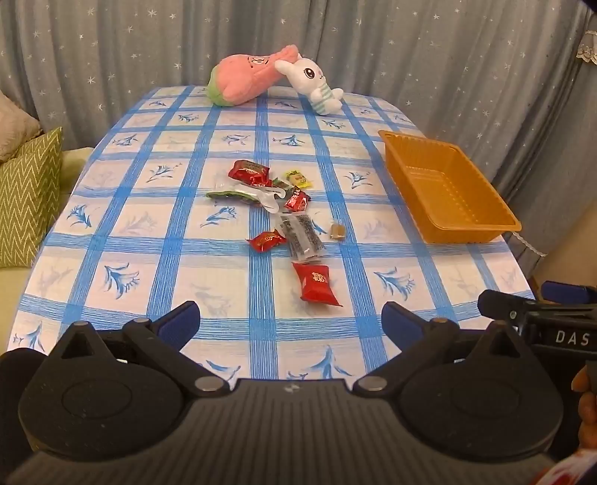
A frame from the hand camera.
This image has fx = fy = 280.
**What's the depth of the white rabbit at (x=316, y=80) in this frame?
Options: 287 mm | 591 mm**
591 mm

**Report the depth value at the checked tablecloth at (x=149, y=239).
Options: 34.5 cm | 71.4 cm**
34.5 cm

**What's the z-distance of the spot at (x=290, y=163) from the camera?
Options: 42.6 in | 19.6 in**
19.6 in

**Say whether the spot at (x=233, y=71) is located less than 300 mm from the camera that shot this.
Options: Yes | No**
No

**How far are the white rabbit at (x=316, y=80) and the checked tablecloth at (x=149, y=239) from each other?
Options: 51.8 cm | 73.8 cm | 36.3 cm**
51.8 cm

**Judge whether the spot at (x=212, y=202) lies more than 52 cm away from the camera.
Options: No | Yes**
No

